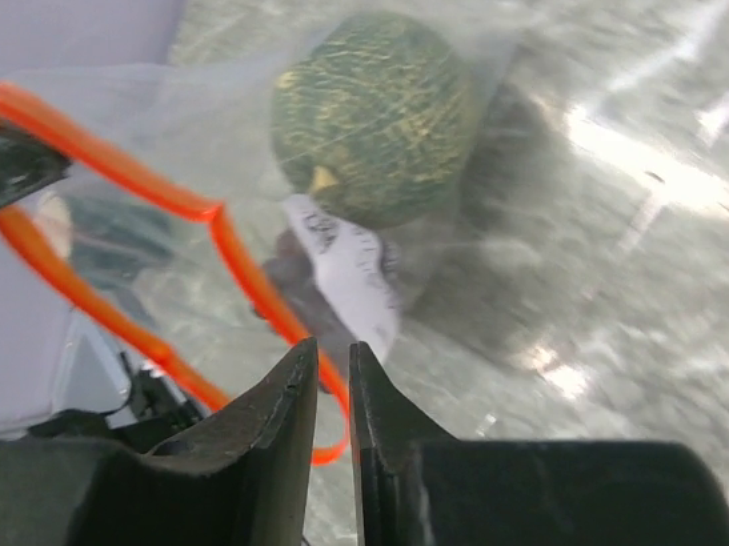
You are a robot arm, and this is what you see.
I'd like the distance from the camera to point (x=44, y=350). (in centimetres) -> 73.8 centimetres
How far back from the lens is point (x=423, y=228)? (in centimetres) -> 37.0 centimetres
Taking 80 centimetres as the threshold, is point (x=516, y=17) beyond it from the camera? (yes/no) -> No
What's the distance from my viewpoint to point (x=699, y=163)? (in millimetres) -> 268 millimetres
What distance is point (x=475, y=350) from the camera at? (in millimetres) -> 344 millimetres
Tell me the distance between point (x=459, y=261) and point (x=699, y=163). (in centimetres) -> 14.4 centimetres
